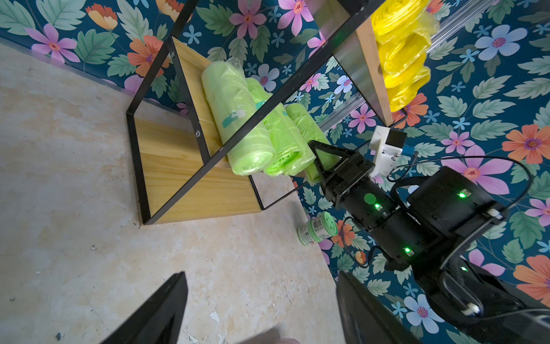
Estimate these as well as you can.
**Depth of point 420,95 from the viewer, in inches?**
It's about 24.5 inches away.

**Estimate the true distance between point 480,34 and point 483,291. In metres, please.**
They're about 0.714 metres apart.

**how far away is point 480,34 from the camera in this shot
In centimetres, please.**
Looks like 55.1 centimetres.

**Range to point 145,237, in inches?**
Somewhere near 11.2 inches.

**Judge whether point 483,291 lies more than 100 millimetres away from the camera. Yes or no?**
yes

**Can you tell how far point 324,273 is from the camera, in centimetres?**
61.0 centimetres from the camera.

